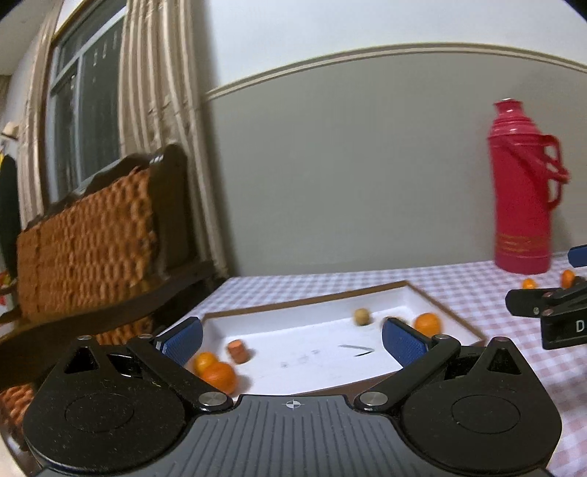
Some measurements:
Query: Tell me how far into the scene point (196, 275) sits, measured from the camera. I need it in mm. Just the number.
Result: 648
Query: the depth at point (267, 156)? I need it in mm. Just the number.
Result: 693
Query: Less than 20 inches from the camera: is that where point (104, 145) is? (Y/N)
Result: N
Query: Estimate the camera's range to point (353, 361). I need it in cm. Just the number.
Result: 31.0
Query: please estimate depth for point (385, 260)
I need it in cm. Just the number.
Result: 66.4
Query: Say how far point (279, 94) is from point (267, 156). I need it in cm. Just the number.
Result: 17.7
